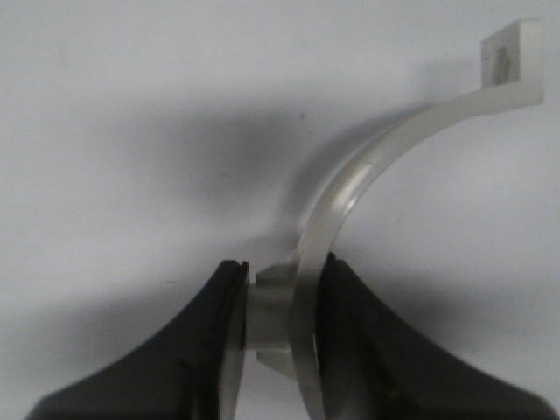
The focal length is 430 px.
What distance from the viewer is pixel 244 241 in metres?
0.151

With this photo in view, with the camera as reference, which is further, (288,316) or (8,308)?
(8,308)

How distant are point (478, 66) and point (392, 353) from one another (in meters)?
0.126

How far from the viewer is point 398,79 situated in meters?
0.157

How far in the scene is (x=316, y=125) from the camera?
0.504 ft

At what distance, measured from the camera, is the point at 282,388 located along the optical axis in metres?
0.155

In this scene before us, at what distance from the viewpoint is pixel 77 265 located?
0.143 metres

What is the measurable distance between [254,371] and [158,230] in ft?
0.198

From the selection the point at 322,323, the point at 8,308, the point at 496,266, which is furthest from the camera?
the point at 496,266

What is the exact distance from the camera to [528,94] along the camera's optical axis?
0.115 meters

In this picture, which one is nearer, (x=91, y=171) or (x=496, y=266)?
(x=91, y=171)

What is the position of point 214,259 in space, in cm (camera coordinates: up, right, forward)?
(-2.4, -2.3, 15.0)

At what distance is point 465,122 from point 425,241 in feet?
0.154

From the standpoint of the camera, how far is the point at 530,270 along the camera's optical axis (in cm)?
16.9

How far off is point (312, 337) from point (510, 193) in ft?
0.332

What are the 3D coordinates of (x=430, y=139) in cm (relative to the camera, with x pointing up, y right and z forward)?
(1.9, 5.6, 15.9)

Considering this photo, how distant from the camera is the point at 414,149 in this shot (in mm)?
159

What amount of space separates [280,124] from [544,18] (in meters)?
0.109

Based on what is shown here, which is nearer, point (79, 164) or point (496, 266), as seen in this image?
point (79, 164)

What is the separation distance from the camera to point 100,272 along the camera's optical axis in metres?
0.144

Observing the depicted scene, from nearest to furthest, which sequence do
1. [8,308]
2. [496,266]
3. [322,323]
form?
[322,323] < [8,308] < [496,266]

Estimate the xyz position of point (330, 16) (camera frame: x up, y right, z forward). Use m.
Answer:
(0.062, 0.018, 0.153)

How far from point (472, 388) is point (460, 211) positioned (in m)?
0.110
